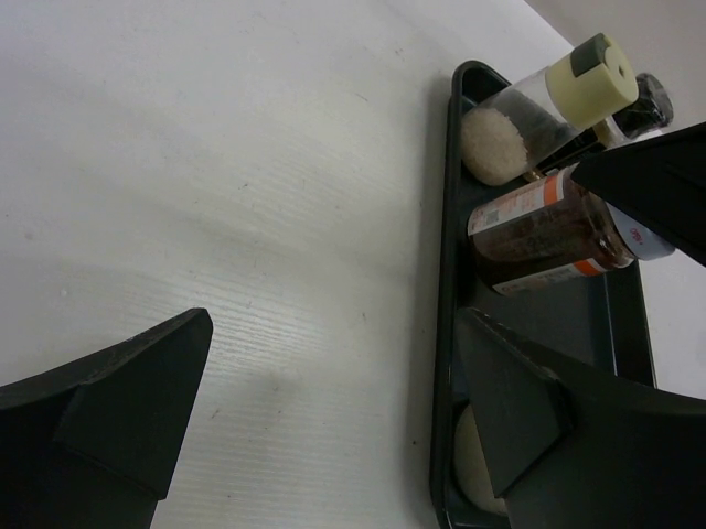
Input: Which way is the rimmed glossy black tray at pixel [591, 319] from the fingertips, left or right, and how far? Reply in plain English.
Output: Laterally, the rimmed glossy black tray at pixel [591, 319] lies away from the gripper tips by 8.6 in to the right.
Input: If the end effector travels 10 in straight along where it's pointed, does it stop short of the rimmed glossy black tray at pixel [591, 319]? Answer yes or no.
Output: No.
Input: Project the fingertip-to-tan cap at pixel [591, 83] vector onto the approach axis: how long is it? Reply in plain English.
Output: The along-axis distance from the fingertips to the tan cap at pixel [591, 83] works out to 6.4 in.
Input: Which way should the end effector shift to line up with the tan cap at pixel [591, 83], left or right? Reply in plain English.
Output: Relative to my fingers, the tan cap at pixel [591, 83] is on my right.
